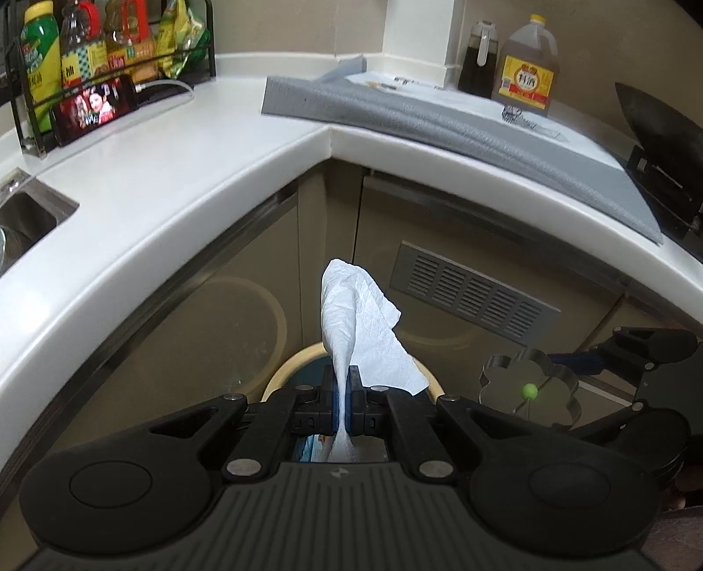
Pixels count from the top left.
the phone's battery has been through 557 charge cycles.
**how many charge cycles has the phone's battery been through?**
557 charge cycles

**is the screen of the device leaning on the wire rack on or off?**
the screen is on and showing a picture.

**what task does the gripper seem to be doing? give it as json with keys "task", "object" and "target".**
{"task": "throwing away", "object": "white tissue", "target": "trash bin"}

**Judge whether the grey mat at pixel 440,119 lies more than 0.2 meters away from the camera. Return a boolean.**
true

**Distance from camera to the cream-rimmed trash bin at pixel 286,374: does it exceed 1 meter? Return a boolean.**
false

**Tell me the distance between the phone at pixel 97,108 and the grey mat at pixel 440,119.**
0.52 meters

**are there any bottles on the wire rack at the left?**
yes, there are a few bottles on it.

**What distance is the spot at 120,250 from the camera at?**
0.17 meters

